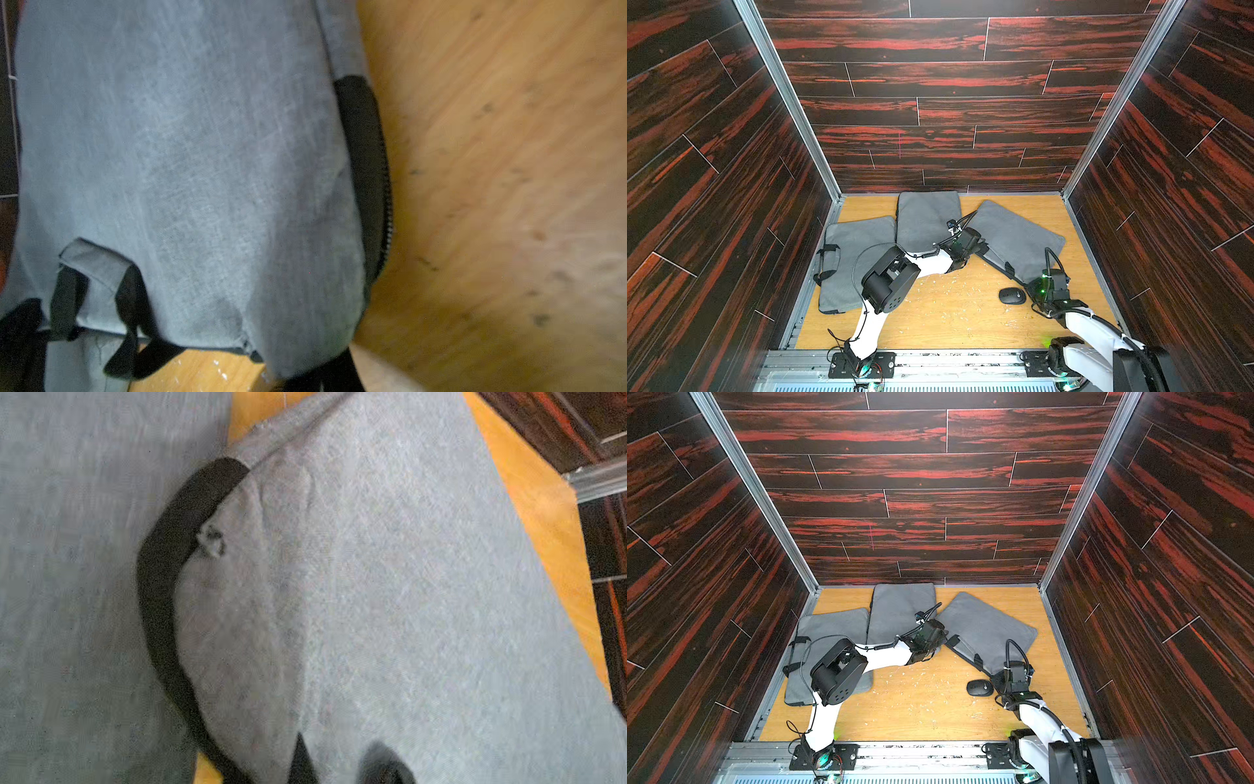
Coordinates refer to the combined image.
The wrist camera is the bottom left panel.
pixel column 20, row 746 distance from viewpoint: 3.3 in
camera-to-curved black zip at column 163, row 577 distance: 4.1 in
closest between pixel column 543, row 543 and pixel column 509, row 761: Pixel column 509, row 761
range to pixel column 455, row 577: 8.2 in
